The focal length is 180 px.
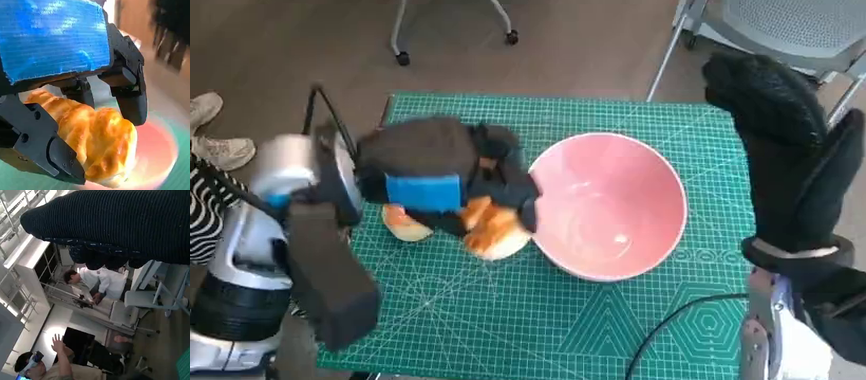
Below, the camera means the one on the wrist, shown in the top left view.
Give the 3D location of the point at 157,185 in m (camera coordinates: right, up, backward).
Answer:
(0.080, -0.117, -0.225)

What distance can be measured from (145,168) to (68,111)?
235mm

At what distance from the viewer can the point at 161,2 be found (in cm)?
119.4

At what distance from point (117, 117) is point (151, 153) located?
0.730ft

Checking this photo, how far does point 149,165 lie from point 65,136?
0.235m

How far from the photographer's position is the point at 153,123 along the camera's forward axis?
322mm

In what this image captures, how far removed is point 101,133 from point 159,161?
21.1 centimetres

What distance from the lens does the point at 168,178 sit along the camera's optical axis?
314 mm

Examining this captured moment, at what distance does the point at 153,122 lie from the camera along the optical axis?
12.72 inches

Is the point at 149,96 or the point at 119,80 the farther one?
the point at 149,96

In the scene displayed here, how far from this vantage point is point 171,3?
1142 mm

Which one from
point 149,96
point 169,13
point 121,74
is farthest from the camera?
point 149,96

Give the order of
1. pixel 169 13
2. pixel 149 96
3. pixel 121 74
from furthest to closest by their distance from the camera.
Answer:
1. pixel 149 96
2. pixel 169 13
3. pixel 121 74

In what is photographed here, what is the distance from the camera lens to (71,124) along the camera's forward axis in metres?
0.122

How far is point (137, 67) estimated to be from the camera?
0.394 feet

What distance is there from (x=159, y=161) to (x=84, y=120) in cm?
21.7

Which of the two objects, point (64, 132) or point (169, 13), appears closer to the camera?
point (64, 132)

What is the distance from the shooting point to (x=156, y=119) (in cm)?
32.5

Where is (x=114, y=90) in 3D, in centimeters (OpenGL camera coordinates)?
(1.4, 0.3, -13.7)

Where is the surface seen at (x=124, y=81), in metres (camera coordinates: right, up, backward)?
(0.018, 0.008, -0.112)

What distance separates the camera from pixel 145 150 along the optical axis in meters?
0.326
